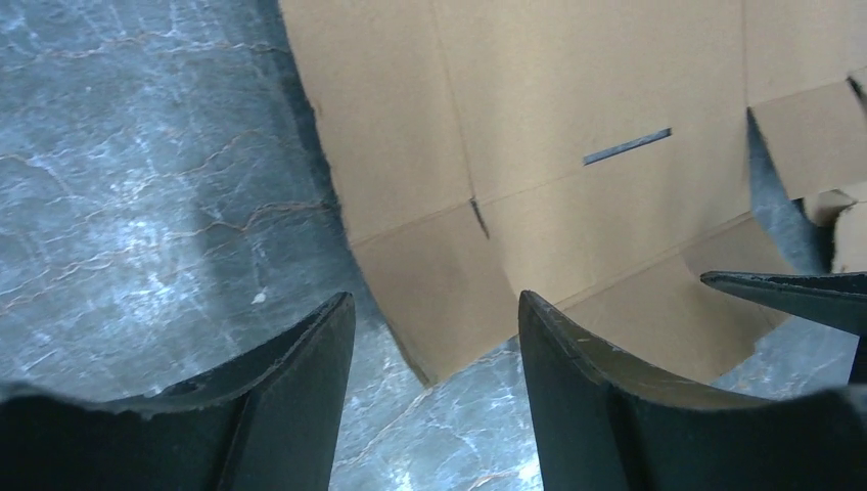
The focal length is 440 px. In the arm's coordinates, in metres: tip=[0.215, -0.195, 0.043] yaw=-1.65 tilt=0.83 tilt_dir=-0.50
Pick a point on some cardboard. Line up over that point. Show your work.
Cardboard: at (473, 96)
Going straight down, the gripper lands at: (415, 290)
Error right in the image: about 0.033 m
Error up in the image: about 0.074 m
Image right, in the arm's axes = (cos(yaw), sin(yaw)) = (cos(-1.65), sin(-1.65)) = (-0.079, -0.997)
Image up, in the arm's axes = (-sin(yaw), cos(yaw)) = (0.997, -0.079)
Move = error right * image right + error up * image up = 0.033 * (-0.079, -0.997) + 0.074 * (0.997, -0.079) = (0.071, -0.039) m
Target = tip + move = (0.215, -0.195) + (0.071, -0.039) = (0.286, -0.234) m
Distance to move = sqrt(0.071^2 + (-0.039)^2) = 0.081 m
Lined up before moving (within 0.02 m)? 0.081 >= 0.02, so no
